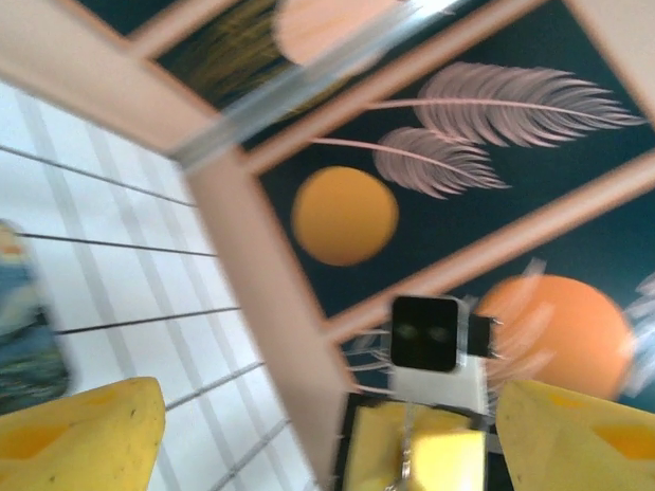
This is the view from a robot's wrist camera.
- Guess how far the spot at (79, 251) is from the lens. Roughly is fine. Answer in a sentence.
- The spot at (79, 251) sits about 0.44 meters away.
- Looking at this photo, what's the depth of the spot at (529, 315)? Roughly is fine. Tell me briefly.
- 0.67 meters.
- Report the depth value at the spot at (361, 323). Roughly is fine. Tell me briefly.
- 0.73 meters from the camera.
- Of the spot at (248, 98) and the spot at (637, 416), which sits deeper in the scene? Answer in a sentence.
- The spot at (248, 98) is the more distant one.
- Please determine whether the spot at (171, 411) is closer to the camera than the spot at (244, 327).
- Yes.
